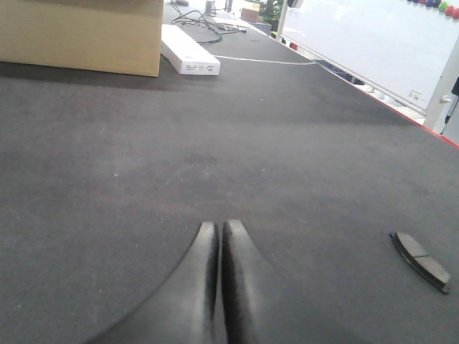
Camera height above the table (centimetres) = 33.6
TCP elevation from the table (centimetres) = 25.3
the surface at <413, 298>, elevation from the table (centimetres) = 0.0
